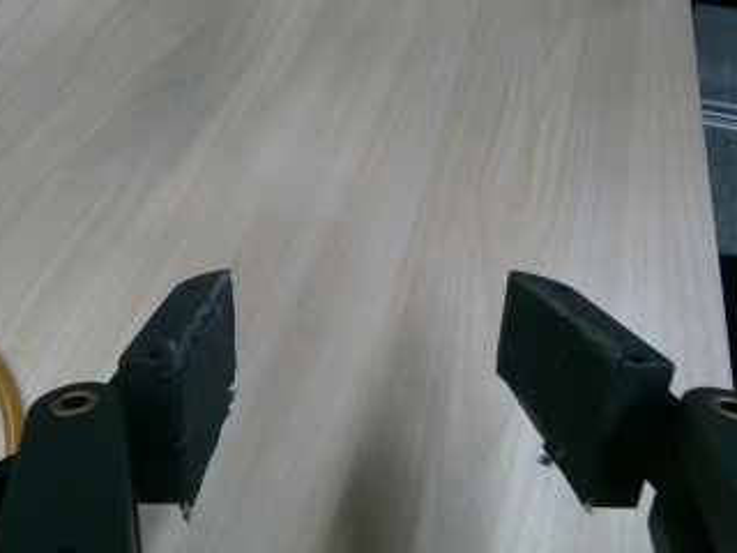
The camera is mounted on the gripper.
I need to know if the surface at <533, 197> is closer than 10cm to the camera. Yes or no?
No
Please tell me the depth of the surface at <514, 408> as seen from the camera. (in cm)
The surface at <514, 408> lies at roughly 15.3cm from the camera.
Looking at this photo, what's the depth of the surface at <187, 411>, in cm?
The z-distance from the camera to the surface at <187, 411> is 7.2cm.
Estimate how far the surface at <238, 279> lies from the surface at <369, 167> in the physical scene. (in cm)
A string stretched from the surface at <369, 167> to the surface at <238, 279> would measure 7.2cm.
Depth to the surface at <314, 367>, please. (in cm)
Seen from the camera, the surface at <314, 367> lies at a depth of 15.7cm.
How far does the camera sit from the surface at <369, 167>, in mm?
From the lens, the surface at <369, 167> is about 205mm away.
